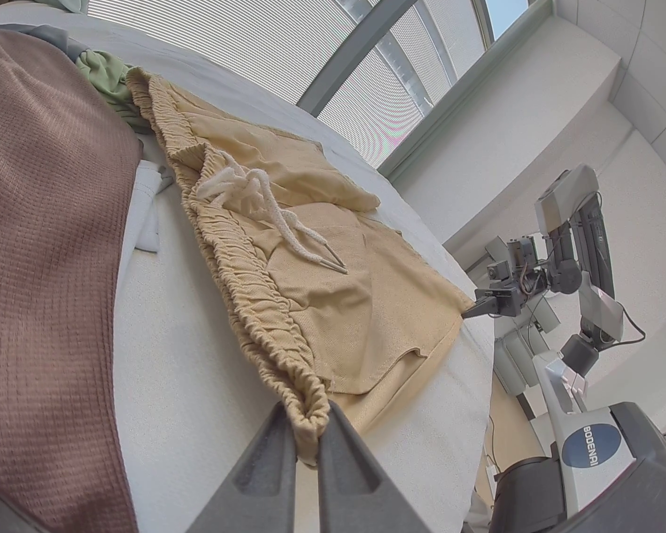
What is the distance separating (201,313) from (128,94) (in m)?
0.222

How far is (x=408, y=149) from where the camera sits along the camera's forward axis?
79.33 inches

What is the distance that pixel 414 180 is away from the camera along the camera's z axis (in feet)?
6.996

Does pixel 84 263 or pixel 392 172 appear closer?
pixel 84 263

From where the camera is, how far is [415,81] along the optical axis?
1.569 m

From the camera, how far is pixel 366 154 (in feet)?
6.429

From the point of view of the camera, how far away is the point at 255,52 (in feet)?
3.160

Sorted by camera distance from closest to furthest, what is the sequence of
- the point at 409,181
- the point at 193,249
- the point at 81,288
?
the point at 81,288
the point at 193,249
the point at 409,181

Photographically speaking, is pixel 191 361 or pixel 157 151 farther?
pixel 157 151

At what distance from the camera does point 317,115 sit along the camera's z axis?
1.393 meters

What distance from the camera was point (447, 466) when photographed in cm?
16.5

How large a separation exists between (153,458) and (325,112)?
5.759 feet

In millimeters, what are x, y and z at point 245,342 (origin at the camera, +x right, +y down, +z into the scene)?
(-35, 31, 92)

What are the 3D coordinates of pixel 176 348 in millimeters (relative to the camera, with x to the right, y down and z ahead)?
(-70, 37, 92)

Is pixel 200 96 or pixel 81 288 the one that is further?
pixel 200 96

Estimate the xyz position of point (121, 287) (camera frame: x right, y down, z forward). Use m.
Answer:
(-0.099, 0.009, 0.088)

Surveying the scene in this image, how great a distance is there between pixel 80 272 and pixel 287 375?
92mm

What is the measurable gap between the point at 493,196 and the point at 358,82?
1.388 m

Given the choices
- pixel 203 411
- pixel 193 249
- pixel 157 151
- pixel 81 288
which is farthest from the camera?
pixel 157 151

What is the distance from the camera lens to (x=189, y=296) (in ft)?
0.376

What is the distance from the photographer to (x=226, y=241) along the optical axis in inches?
4.58

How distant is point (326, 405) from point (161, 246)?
0.406 feet

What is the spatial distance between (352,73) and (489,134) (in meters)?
1.297
